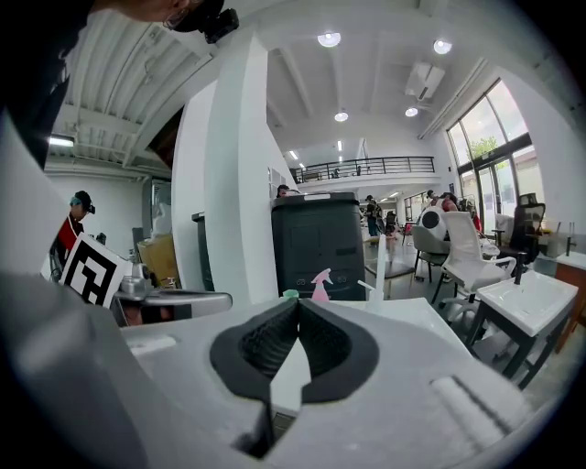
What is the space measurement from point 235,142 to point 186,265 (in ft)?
3.80

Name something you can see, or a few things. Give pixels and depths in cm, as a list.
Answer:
- bottle (320, 284): 52.9 cm

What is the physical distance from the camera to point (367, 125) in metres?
4.51

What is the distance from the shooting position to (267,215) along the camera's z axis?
68.8cm

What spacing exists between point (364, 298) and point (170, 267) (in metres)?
1.66

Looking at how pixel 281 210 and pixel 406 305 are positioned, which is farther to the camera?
pixel 281 210

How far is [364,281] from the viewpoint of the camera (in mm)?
783

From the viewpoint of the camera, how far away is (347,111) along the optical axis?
4213 mm

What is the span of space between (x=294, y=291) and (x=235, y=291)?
0.26 meters

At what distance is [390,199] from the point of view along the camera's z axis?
18.884ft

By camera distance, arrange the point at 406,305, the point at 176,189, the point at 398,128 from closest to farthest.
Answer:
1. the point at 406,305
2. the point at 176,189
3. the point at 398,128

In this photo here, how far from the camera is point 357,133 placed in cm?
481.3

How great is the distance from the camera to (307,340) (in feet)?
0.30

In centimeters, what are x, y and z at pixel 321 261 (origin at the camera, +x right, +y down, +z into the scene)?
(15.3, 16.3, 74.8)

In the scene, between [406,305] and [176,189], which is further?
[176,189]

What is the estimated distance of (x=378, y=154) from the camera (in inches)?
193.97

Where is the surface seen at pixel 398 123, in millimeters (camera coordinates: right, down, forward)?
(4378, -4562, 4051)

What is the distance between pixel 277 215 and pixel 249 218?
268mm
